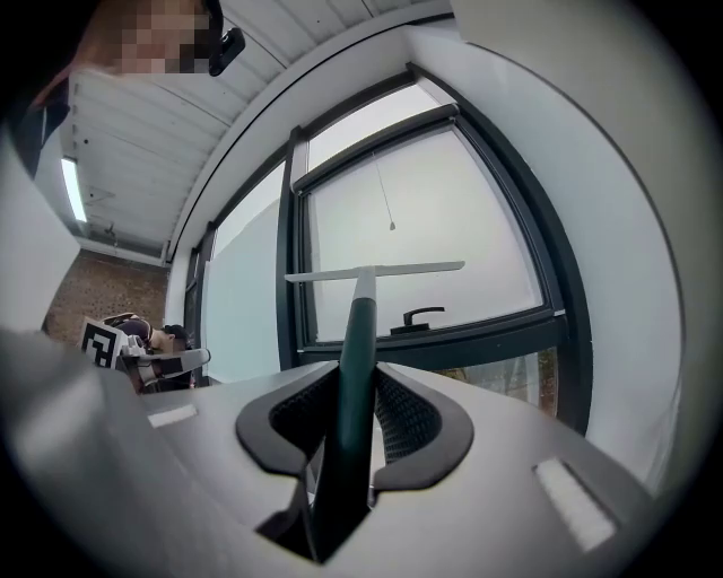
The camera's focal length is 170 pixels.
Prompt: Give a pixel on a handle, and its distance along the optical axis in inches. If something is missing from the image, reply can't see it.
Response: <354, 349>, 4.0 inches

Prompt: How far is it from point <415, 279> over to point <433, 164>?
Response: They're about 18.2 inches apart.

